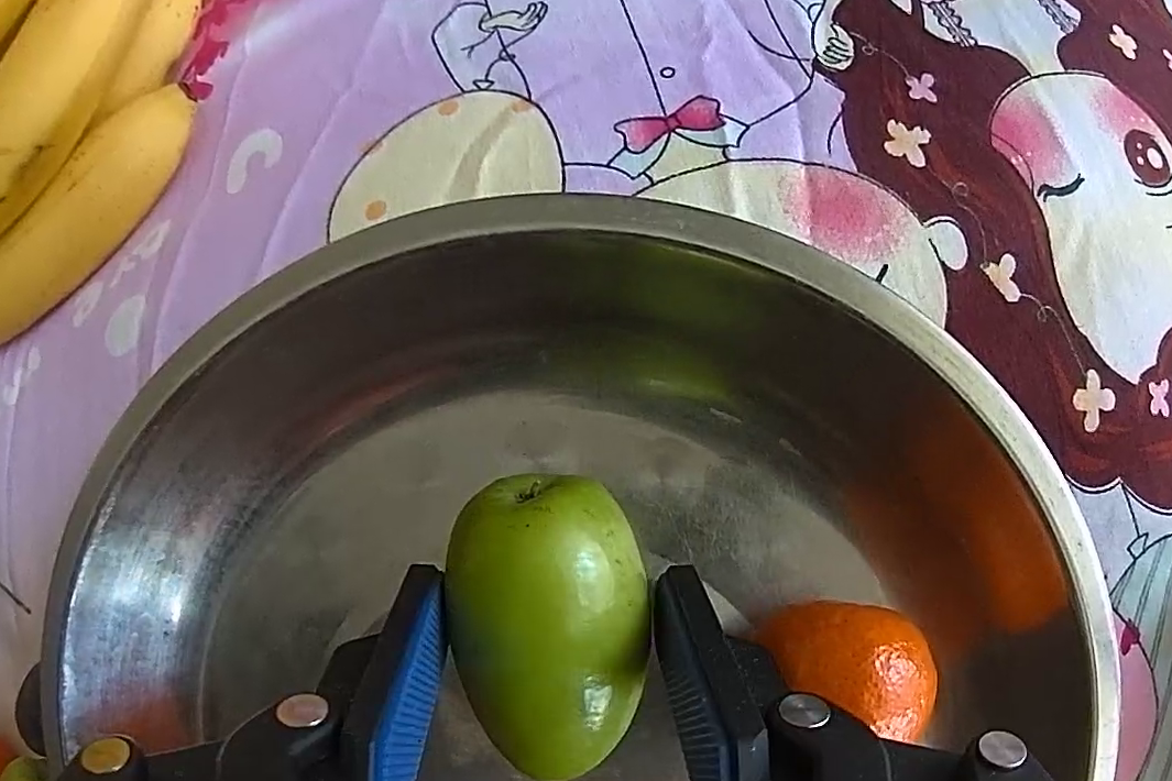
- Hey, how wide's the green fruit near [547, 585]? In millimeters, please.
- 34 millimeters.
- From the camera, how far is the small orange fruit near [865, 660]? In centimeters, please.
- 9.7 centimeters.
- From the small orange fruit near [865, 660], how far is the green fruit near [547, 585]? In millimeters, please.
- 55 millimeters.
